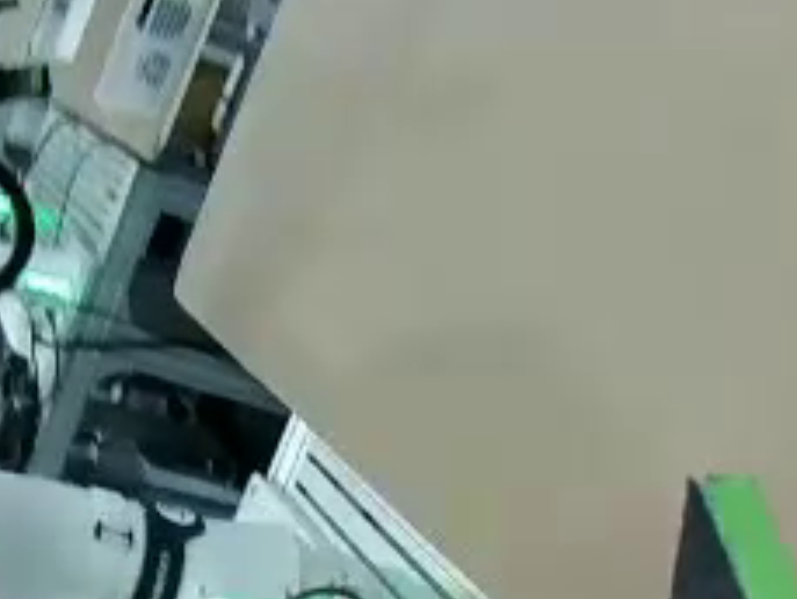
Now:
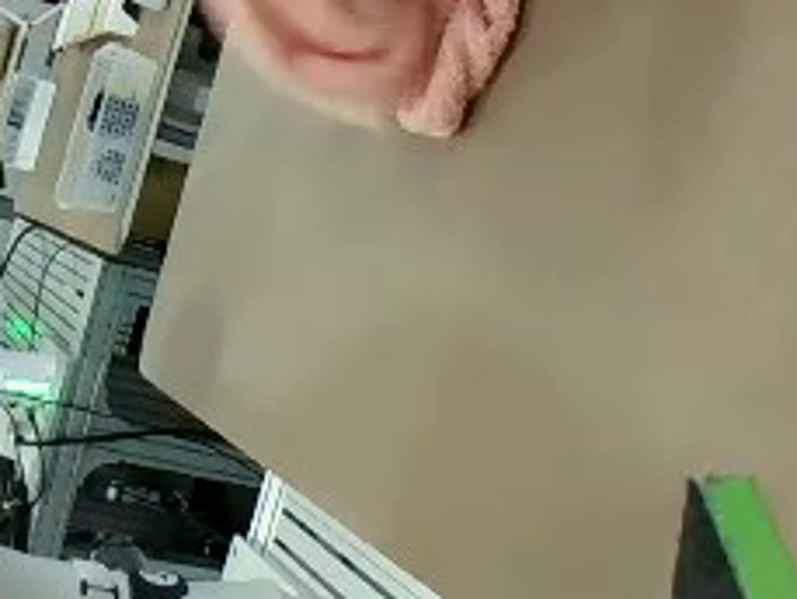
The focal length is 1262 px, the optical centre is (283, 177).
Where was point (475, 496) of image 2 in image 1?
[534, 496]
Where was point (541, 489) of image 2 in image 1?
[608, 502]
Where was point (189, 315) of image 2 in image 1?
[234, 246]
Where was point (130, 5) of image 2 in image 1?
out of view
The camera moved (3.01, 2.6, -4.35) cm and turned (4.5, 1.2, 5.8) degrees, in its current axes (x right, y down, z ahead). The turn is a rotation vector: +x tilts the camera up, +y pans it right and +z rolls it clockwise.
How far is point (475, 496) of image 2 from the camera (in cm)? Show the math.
In image 1: (534, 496)
Lens distortion: too large to triangulate
Depth by eye ~ 63.2 cm
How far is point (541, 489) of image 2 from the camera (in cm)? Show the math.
In image 1: (608, 502)
Lens distortion: too large to triangulate
Depth by eye ~ 58.2 cm
